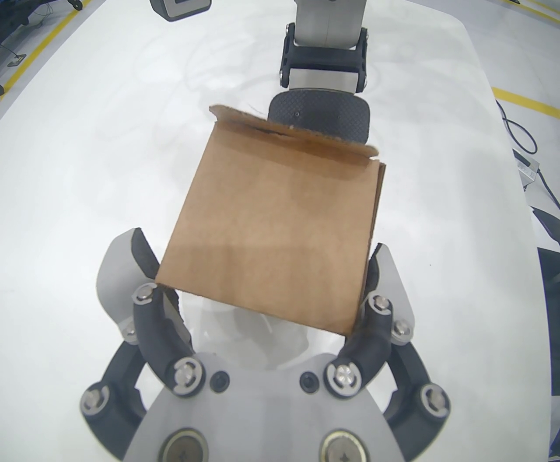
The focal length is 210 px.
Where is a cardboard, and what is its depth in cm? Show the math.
Pixel: (274, 225)
Endpoints: (187, 194), (369, 244)
Size in pixels = √((369 - 187)² + (244 - 194)²) = 189 px
Real size ≈ 8.4 cm
Distance from the camera = focal length · real size / size in pixels = 210 · 8.4 / 189 = 9.3 cm
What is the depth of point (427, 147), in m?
0.21
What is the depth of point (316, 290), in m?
0.09
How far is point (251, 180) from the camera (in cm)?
9.7
